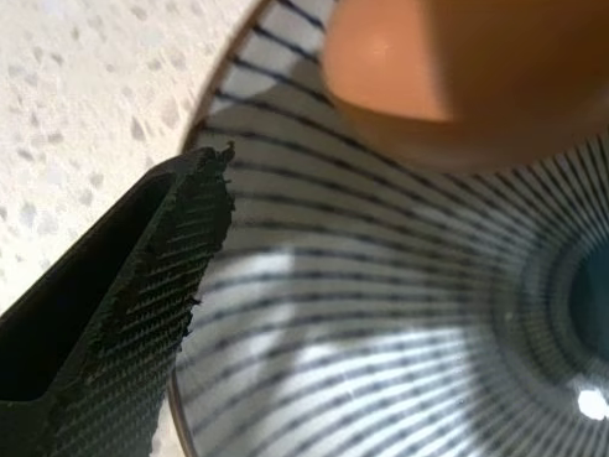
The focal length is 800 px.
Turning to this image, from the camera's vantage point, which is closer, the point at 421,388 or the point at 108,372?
the point at 108,372

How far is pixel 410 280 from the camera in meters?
0.17

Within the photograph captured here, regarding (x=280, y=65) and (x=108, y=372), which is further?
(x=280, y=65)

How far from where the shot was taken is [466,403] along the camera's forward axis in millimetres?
169

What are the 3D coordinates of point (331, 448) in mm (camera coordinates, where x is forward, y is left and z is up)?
(168, -6, -45)

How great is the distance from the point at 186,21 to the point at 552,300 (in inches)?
3.71

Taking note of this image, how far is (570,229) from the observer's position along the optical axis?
0.526ft

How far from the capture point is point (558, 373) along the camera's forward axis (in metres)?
0.17

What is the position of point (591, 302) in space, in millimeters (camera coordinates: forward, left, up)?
(163, -61, -16)

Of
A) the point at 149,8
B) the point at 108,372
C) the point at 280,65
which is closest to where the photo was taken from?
the point at 108,372

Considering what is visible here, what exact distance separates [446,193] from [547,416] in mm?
54

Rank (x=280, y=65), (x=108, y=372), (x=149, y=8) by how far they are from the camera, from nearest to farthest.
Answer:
(x=108, y=372) → (x=280, y=65) → (x=149, y=8)

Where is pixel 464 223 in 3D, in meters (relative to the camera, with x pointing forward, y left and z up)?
(0.163, -0.033, 0.001)

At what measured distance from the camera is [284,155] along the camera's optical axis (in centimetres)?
15.5

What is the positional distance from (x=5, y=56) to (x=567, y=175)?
0.12 metres

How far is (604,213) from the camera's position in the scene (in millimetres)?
158

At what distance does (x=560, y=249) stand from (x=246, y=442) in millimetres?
74

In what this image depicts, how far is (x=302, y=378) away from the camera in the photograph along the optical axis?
168mm

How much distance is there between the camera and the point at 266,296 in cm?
16.4

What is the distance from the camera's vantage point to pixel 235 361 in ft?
0.54

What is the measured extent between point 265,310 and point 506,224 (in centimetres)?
5.2

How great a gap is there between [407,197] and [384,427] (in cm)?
5.0
